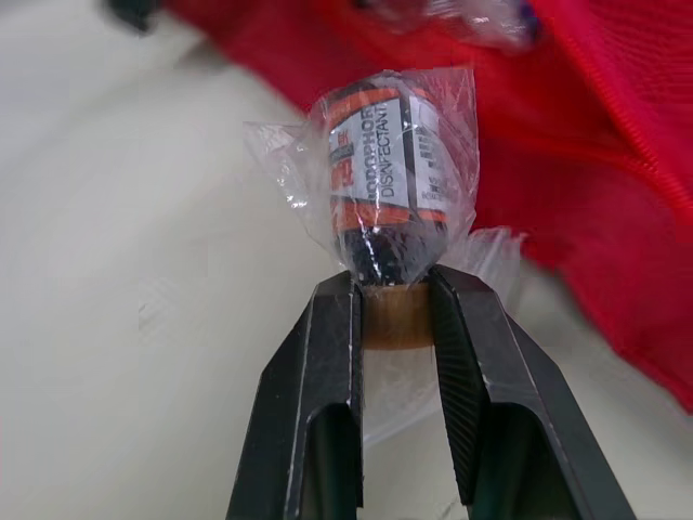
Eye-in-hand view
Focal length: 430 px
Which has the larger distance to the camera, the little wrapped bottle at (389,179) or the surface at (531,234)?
the surface at (531,234)
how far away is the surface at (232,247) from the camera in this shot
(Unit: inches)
~5.0 inches
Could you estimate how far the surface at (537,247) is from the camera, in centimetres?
~11.8 centimetres
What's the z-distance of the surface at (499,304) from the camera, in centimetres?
~7.6 centimetres
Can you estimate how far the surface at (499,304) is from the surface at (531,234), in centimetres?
~5.1 centimetres
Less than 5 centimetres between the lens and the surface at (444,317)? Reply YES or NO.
NO
